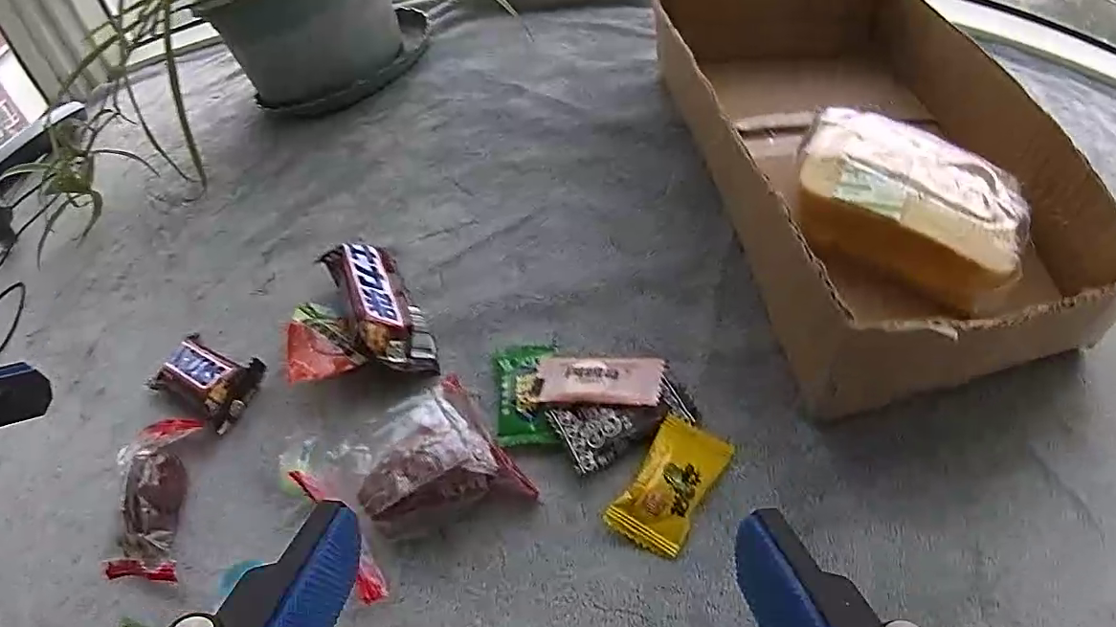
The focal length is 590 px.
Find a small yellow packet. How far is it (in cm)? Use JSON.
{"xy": [685, 459], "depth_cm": 19.7}
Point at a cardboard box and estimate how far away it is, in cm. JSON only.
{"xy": [755, 53], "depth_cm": 31.7}
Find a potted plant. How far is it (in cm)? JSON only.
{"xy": [302, 10], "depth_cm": 31.0}
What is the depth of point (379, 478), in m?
0.185
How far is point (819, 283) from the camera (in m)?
0.159
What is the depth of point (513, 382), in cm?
22.9
